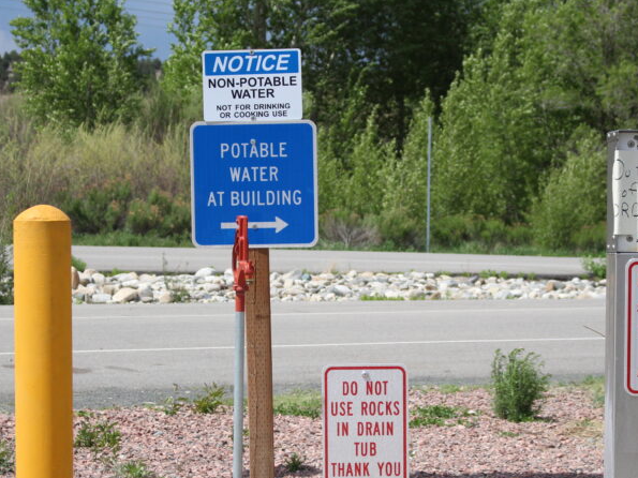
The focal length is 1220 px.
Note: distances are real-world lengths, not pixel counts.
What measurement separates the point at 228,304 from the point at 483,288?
503 centimetres

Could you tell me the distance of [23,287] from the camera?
427 centimetres

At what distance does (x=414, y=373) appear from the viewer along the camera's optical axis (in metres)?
11.0

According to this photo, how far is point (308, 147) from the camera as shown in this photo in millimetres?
5362

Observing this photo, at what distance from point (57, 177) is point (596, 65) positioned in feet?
54.3

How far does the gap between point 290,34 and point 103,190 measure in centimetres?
1648

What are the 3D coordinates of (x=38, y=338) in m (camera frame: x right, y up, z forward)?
(-0.97, -0.34, 4.25)

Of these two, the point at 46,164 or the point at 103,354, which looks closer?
the point at 103,354

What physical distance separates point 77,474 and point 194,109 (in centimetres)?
3506

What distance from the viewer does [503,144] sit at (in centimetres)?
3588

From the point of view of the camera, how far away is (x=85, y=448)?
24.2ft

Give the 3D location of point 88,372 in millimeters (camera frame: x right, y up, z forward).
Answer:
(-2056, -1192, 10950)

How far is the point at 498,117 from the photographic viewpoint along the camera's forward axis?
36.0 m

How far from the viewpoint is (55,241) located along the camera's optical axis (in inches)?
168

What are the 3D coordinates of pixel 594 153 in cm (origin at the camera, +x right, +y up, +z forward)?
(755, 234, 3337)

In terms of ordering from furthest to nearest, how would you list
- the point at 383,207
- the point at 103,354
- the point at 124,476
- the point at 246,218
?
the point at 383,207, the point at 103,354, the point at 124,476, the point at 246,218

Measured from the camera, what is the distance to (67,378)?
14.2 feet

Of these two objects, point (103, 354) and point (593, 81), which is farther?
point (593, 81)

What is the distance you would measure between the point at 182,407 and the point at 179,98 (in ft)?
116

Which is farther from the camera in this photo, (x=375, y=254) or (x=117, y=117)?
(x=117, y=117)

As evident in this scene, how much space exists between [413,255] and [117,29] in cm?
2612

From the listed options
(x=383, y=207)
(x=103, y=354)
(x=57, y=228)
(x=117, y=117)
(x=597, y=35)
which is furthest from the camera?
(x=117, y=117)

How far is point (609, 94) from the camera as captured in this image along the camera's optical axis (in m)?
36.2
